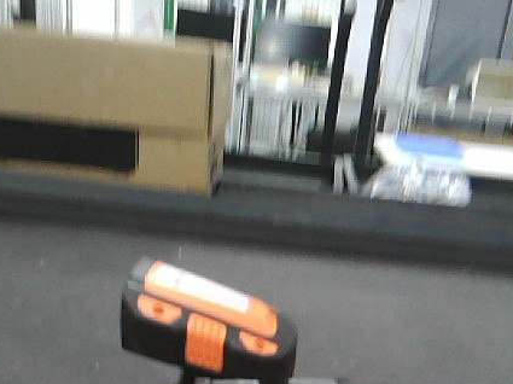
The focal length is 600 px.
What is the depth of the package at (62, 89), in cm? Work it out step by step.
True size ≈ 20.6 cm
Edges: (56, 172), (66, 36)
Size in the image = √((66 - 56)² + (172 - 36)²) = 136 px
Depth = focal length × true size / size in the image = 600 × 20.6 / 136 = 90.9 cm
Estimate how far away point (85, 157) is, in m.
0.942
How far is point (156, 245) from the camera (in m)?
0.900
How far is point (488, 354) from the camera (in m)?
0.667
